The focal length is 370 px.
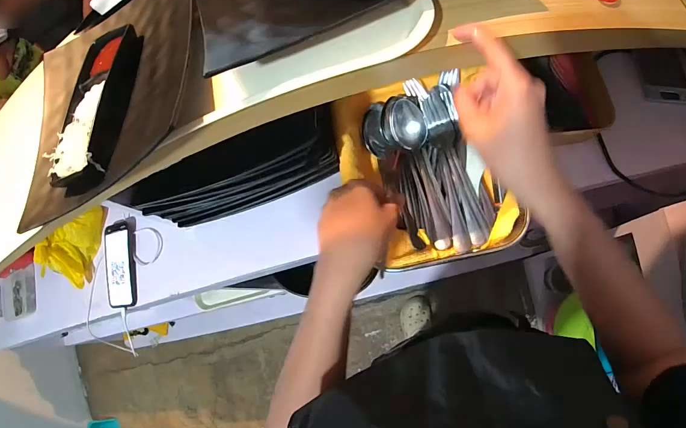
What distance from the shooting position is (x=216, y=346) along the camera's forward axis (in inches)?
58.20

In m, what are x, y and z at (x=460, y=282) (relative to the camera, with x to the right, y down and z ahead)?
(0.421, 0.245, 1.261)

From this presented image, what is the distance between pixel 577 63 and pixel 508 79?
0.301 metres

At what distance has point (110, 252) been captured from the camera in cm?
58.8

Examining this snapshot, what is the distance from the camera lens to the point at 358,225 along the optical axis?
0.334 meters

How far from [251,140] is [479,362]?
44.3 cm

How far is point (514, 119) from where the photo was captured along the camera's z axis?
0.765ft

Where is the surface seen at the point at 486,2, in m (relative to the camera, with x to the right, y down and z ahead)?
(0.114, -0.189, 0.266)

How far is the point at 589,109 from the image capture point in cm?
40.2

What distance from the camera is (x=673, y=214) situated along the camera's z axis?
1.166 ft

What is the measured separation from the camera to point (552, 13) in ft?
0.809

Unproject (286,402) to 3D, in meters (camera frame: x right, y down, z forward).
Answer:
(-0.060, 0.178, 0.319)

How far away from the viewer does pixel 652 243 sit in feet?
1.323

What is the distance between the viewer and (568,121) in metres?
0.426
